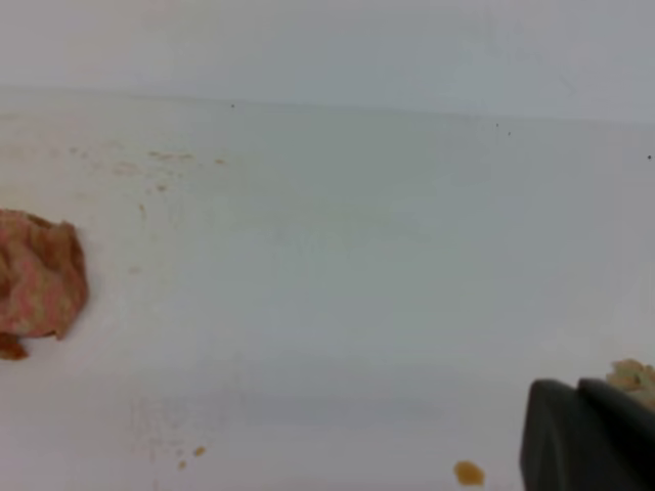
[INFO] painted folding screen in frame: no
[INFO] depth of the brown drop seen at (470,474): 9 inches
